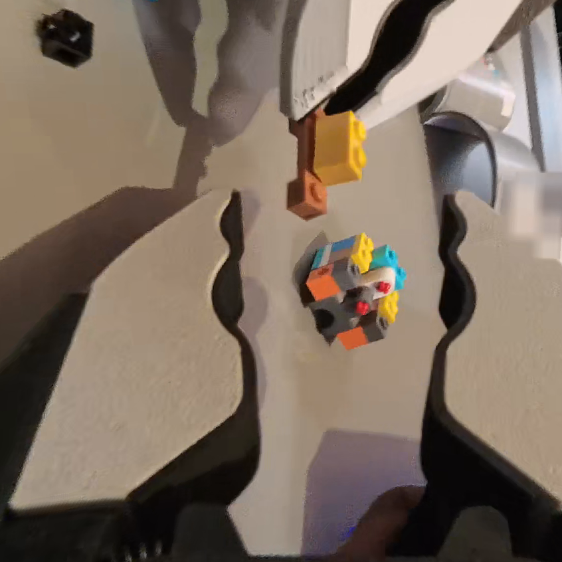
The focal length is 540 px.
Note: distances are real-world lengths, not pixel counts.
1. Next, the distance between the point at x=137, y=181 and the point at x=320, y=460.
That's roughly 11.3 cm.
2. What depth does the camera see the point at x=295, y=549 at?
18.0 cm from the camera.
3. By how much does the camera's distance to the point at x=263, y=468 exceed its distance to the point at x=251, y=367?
Depth difference is 9.2 cm.
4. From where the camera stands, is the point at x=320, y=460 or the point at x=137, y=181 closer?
Closer: the point at x=137, y=181
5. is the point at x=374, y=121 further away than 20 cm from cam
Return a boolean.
False
